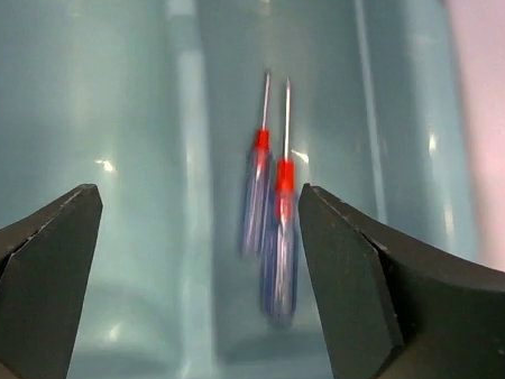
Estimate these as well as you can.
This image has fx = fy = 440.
A card covers exactly one half of the image, right or left. Which half must it be if the part of the teal tray seen at (57, 28) is showing?
Right.
For a narrow frame that holds only half the photo, left or right, which half should go in so the part of the teal tray seen at (57, 28) is included?
Left.
